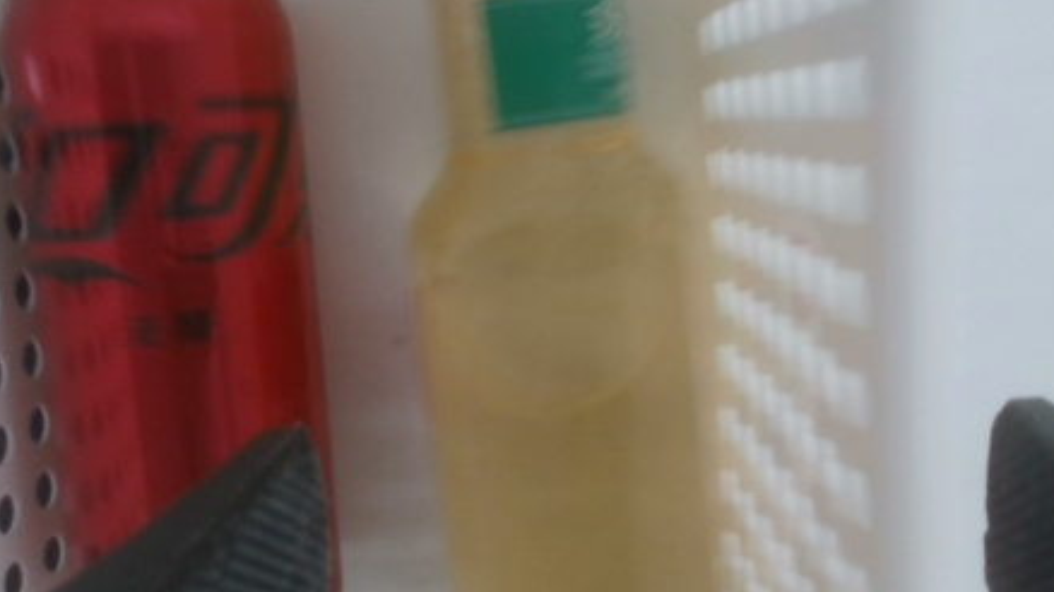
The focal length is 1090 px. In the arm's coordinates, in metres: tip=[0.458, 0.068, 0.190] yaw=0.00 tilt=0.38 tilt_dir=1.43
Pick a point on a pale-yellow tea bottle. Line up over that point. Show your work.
Pale-yellow tea bottle: at (557, 316)
Spot straight below the gripper: (633, 370)
Gap right in the picture ≈ -0.014 m
Gap up in the picture ≈ 0.011 m
Picture right, in the arm's axes = (cos(yaw), sin(yaw)) = (cos(0.00), sin(0.00)) = (1.000, 0.000)
Picture up, in the arm's axes = (-sin(yaw), cos(yaw)) = (0.000, 1.000)
Move = gap right * picture right + gap up * picture up = -0.014 * (1.000, 0.000) + 0.011 * (0.000, 1.000) = (-0.014, 0.011) m
Target = tip + move = (0.458, 0.068) + (-0.014, 0.011) = (0.444, 0.079) m
Distance to move = sqrt((-0.014)^2 + 0.011^2) = 0.018 m
Lined up before the move (within 0.02 m)? 0.018 < 0.02, so yes
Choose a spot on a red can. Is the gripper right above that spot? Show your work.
Red can: at (162, 244)
Spot straight below the gripper: (633, 370)
Gap right in the picture ≈ -0.086 m
Gap up in the picture ≈ 0.028 m
Picture right, in the arm's axes = (cos(yaw), sin(yaw)) = (cos(0.00), sin(0.00)) = (1.000, 0.000)
Picture up, in the arm's axes = (-sin(yaw), cos(yaw)) = (0.000, 1.000)
Move = gap right * picture right + gap up * picture up = -0.086 * (1.000, 0.000) + 0.028 * (0.000, 1.000) = (-0.086, 0.028) m
Target = tip + move = (0.458, 0.068) + (-0.086, 0.028) = (0.372, 0.096) m
Distance to move = sqrt((-0.086)^2 + 0.028^2) = 0.090 m
Lined up (within 0.02 m)? 0.090 >= 0.02, so no
